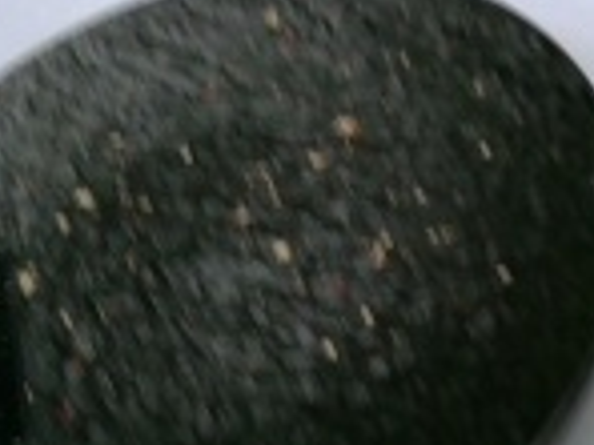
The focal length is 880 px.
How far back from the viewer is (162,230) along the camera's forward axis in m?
0.233

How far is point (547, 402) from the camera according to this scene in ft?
0.505

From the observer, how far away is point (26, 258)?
0.788 feet

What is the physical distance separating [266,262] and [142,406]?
45mm

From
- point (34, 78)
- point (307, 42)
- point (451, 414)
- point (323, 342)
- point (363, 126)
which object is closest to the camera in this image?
point (451, 414)

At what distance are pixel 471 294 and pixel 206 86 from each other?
0.115 meters

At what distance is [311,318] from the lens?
0.199 m

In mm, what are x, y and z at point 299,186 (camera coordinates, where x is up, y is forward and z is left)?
(9, 227, -1)

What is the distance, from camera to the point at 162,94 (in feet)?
0.869

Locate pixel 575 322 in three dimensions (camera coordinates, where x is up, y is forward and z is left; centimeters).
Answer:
(-1.9, 16.3, -5.3)

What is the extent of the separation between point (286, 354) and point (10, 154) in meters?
0.120

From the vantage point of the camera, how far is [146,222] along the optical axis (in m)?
0.236

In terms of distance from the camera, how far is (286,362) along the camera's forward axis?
19.2 centimetres

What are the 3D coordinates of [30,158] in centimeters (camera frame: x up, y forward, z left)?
(1.9, 26.2, 7.8)

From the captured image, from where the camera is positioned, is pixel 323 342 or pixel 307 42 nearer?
pixel 323 342

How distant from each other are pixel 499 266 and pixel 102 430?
9.4 centimetres

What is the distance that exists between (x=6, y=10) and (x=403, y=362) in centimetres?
25.5

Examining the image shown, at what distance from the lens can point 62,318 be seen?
8.80 inches

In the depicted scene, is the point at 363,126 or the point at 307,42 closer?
the point at 363,126

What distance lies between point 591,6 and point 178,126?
0.126m

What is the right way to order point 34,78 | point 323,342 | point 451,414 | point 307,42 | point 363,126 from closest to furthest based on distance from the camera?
point 451,414, point 323,342, point 363,126, point 307,42, point 34,78

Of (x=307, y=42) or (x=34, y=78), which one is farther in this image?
(x=34, y=78)

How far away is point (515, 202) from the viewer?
19.3 cm
